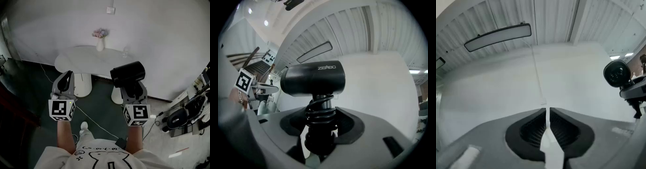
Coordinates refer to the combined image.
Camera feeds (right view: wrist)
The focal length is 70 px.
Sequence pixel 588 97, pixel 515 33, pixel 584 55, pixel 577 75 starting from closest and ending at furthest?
pixel 515 33
pixel 588 97
pixel 577 75
pixel 584 55

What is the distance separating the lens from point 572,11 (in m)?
0.833

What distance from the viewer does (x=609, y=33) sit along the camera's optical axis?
1.277 meters

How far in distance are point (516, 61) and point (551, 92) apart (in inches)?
36.01

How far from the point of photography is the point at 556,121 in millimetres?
94

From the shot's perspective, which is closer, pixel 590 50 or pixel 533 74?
pixel 533 74

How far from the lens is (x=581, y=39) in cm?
147.7

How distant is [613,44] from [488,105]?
4.271 m

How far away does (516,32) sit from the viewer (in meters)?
0.845

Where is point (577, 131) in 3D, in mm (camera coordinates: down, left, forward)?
(46, -34, 58)

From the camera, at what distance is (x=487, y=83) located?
48.06 inches

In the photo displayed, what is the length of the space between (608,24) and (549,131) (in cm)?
284.9

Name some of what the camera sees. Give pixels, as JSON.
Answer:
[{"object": "dryer", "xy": [617, 73]}]

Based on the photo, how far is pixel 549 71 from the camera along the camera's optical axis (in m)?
1.213

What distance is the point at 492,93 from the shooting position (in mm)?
1139

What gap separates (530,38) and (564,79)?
1.125 meters

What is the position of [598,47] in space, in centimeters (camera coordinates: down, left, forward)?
(-97.5, -159.3, 139.0)

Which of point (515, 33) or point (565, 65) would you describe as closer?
point (515, 33)
